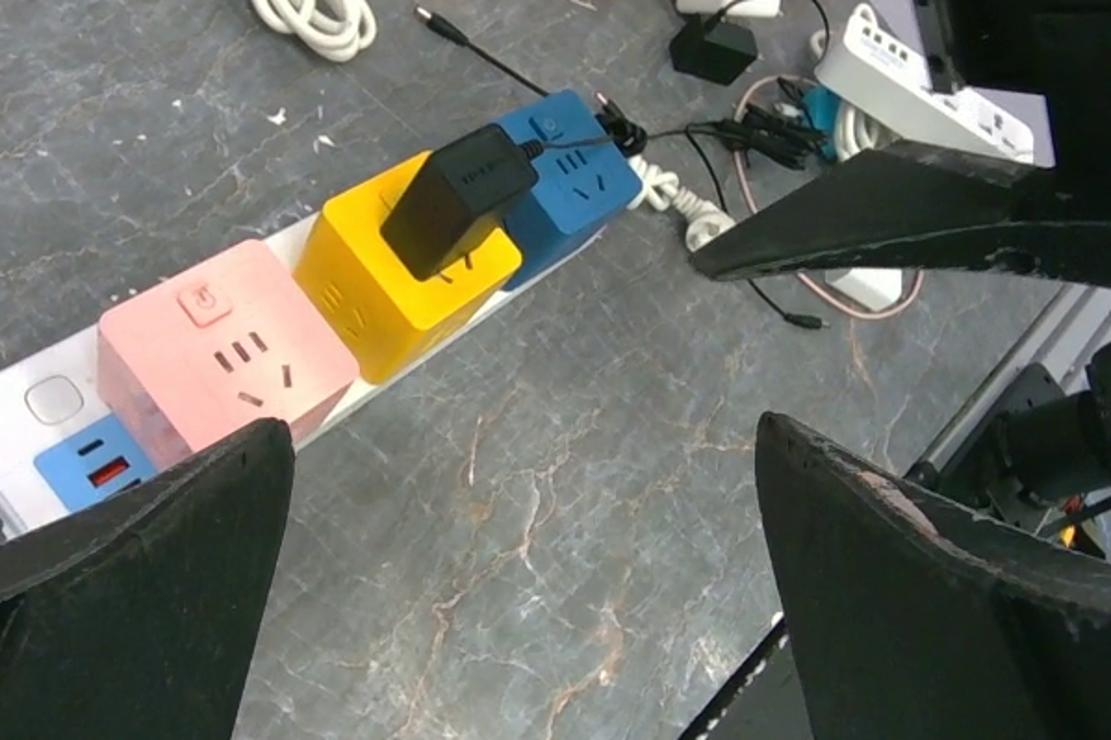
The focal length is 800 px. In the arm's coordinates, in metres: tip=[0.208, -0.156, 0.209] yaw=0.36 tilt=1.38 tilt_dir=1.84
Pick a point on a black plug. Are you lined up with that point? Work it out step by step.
Black plug: at (475, 173)
Where the gripper would land if lowered straight down: (304, 600)
Error right in the image ≈ 0.013 m
Error up in the image ≈ 0.112 m
Image right, in the arm's axes = (cos(yaw), sin(yaw)) = (cos(0.36), sin(0.36)) = (0.936, 0.352)
Image up, in the arm's axes = (-sin(yaw), cos(yaw)) = (-0.352, 0.936)
Move = error right × image right + error up × image up = 0.013 × (0.936, 0.352) + 0.112 × (-0.352, 0.936) = (-0.027, 0.109) m
Target = tip + move = (0.208, -0.156) + (-0.027, 0.109) = (0.181, -0.047) m
Length of the move = √((-0.027)² + 0.109²) = 0.112 m
Lined up (within 0.02 m)? 0.112 ≥ 0.02, so no
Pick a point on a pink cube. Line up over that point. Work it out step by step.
Pink cube: at (225, 357)
Where the gripper would land if lowered straight down: (304, 600)
Error right in the image ≈ -0.049 m
Error up in the image ≈ 0.056 m
Image right, in the arm's axes = (cos(yaw), sin(yaw)) = (cos(0.36), sin(0.36)) = (0.936, 0.352)
Image up, in the arm's axes = (-sin(yaw), cos(yaw)) = (-0.352, 0.936)
Move = error right × image right + error up × image up = -0.049 × (0.936, 0.352) + 0.056 × (-0.352, 0.936) = (-0.066, 0.035) m
Target = tip + move = (0.208, -0.156) + (-0.066, 0.035) = (0.142, -0.121) m
Length of the move = √((-0.066)² + 0.035²) = 0.075 m
Lined up before moving (within 0.02 m)? 0.075 ≥ 0.02, so no
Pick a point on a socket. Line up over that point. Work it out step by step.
Socket: at (579, 195)
Where the gripper would land if lowered straight down: (304, 600)
Error right in the image ≈ 0.080 m
Error up in the image ≈ 0.159 m
Image right, in the arm's axes = (cos(yaw), sin(yaw)) = (cos(0.36), sin(0.36)) = (0.936, 0.352)
Image up, in the arm's axes = (-sin(yaw), cos(yaw)) = (-0.352, 0.936)
Move = error right × image right + error up × image up = 0.080 × (0.936, 0.352) + 0.159 × (-0.352, 0.936) = (0.019, 0.177) m
Target = tip + move = (0.208, -0.156) + (0.019, 0.177) = (0.227, 0.021) m
Length of the move = √(0.019² + 0.177²) = 0.178 m
Lined up before moving (within 0.02 m)? 0.178 ≥ 0.02, so no
